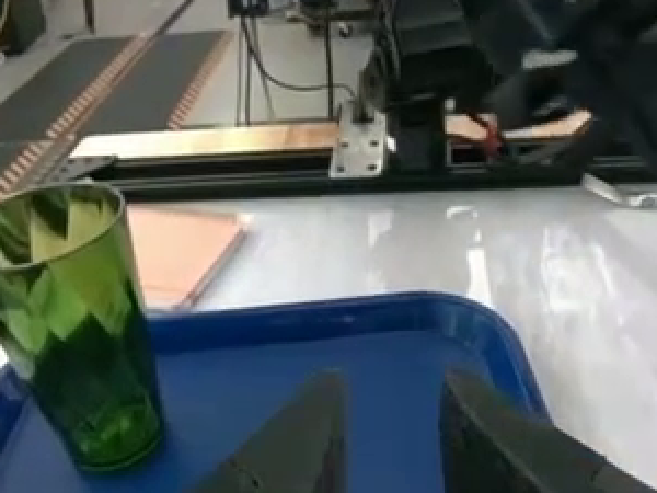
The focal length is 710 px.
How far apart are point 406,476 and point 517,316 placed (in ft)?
0.55

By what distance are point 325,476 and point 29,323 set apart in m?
0.32

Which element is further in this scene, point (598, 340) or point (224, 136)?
point (224, 136)

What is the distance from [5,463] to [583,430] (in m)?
0.35

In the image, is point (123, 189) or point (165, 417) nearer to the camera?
point (165, 417)

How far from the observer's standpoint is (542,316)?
0.51 m

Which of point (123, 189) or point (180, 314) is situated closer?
point (180, 314)

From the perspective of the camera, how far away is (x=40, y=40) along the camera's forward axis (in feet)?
14.80

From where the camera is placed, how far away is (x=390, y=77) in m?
0.63

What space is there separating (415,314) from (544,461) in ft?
1.40

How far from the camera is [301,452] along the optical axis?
75 millimetres

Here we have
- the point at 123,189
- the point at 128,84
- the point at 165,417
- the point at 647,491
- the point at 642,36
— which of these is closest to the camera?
the point at 647,491

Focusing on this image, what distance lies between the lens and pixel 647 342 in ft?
1.55

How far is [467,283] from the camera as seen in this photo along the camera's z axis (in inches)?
21.61

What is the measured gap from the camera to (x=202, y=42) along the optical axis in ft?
13.48

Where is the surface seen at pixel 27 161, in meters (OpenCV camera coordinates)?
(-1.266, -0.357, 2.988)

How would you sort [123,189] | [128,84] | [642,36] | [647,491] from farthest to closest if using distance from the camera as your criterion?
[128,84]
[123,189]
[642,36]
[647,491]

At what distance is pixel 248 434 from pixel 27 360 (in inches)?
5.50

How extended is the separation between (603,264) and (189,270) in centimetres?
33.2

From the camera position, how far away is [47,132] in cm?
322.0

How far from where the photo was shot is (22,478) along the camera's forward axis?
42.1cm

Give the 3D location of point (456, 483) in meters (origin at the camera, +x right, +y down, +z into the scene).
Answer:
(0.016, 0.030, 0.090)

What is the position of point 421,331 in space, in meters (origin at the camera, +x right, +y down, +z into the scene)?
(0.065, 0.060, 0.498)
